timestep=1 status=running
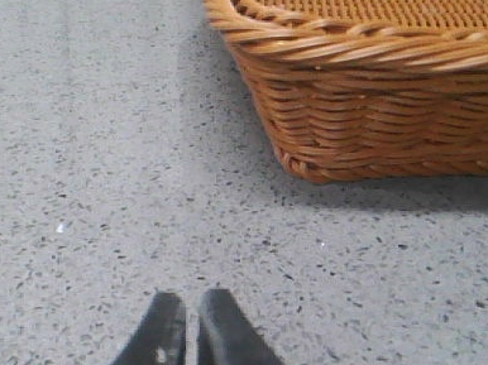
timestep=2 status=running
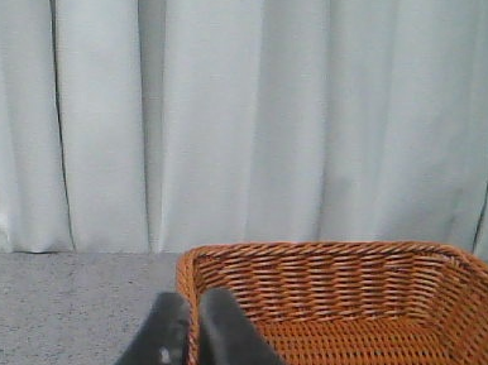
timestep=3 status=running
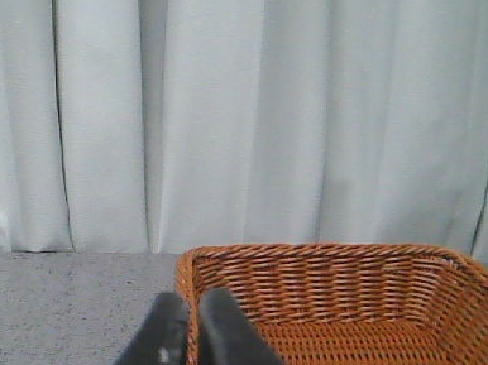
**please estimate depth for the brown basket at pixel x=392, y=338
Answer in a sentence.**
I'd say 19.9 in.

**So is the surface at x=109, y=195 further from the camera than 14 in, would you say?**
yes

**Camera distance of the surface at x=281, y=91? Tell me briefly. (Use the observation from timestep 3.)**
Close to 24.5 in.

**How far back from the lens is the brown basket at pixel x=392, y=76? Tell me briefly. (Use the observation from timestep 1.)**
Maybe 7.5 in.

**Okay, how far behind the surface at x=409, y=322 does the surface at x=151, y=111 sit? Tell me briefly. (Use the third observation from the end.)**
3.7 in more distance.

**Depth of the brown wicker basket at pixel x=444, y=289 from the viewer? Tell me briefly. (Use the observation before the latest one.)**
Approximately 20.7 in.

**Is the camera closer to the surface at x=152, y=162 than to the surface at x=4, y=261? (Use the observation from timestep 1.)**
no

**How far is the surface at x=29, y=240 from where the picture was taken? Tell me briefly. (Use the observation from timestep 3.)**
About 25.4 in from the camera.

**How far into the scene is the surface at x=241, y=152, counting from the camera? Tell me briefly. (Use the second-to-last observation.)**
Close to 24.8 in.

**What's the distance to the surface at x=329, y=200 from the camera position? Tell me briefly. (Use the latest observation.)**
Around 27.0 in.

